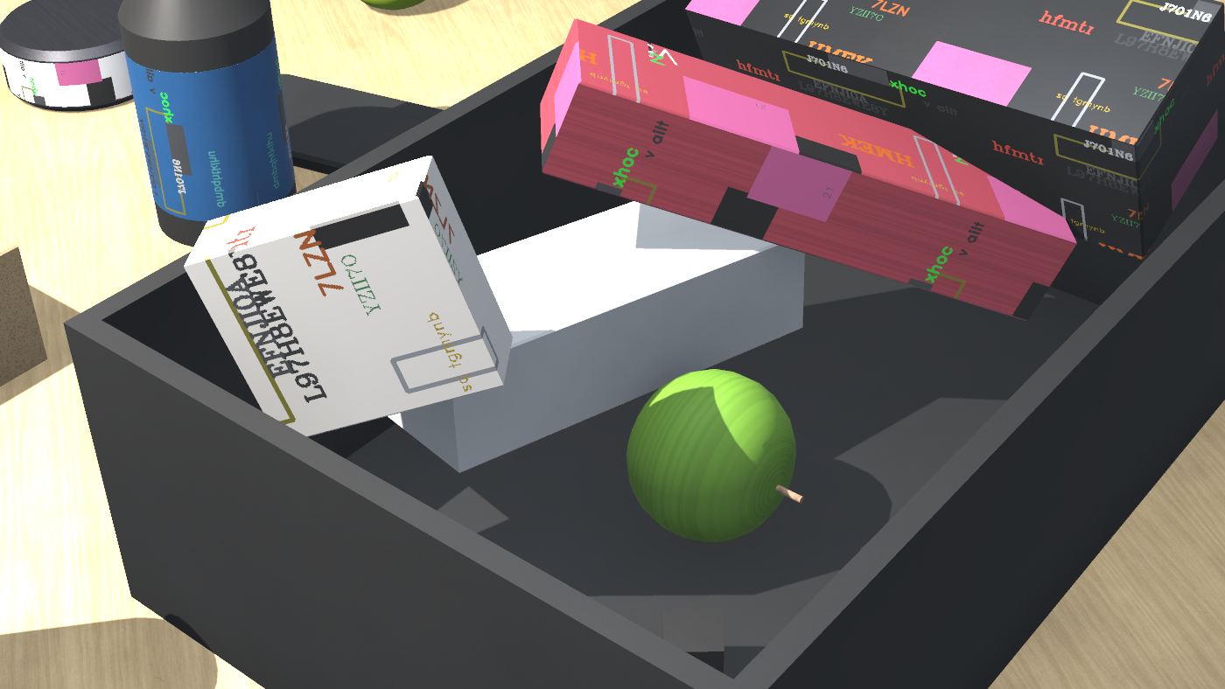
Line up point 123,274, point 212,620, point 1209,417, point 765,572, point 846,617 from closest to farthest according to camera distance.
point 846,617
point 212,620
point 765,572
point 1209,417
point 123,274

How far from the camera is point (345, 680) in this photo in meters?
0.53

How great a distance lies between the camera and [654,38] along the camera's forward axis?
0.72 meters

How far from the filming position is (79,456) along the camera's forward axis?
670mm

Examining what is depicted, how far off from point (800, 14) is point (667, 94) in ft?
0.30

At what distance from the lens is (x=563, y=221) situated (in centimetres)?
72.1

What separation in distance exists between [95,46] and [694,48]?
1.078ft

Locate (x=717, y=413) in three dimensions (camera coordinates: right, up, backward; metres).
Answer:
(0.036, -0.024, -0.588)

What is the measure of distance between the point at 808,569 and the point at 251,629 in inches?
7.70

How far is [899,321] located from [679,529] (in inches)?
7.13

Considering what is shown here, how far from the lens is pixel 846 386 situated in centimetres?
69.6

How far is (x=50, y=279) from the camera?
77.0 centimetres

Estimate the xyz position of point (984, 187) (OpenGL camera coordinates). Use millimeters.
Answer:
(138, 58, -632)

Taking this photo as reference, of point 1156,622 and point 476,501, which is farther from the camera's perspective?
point 476,501

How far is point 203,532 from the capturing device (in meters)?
0.54

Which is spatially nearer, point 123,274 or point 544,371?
point 544,371

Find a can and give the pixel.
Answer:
(66, 54)

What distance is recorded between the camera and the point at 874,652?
1.520 feet
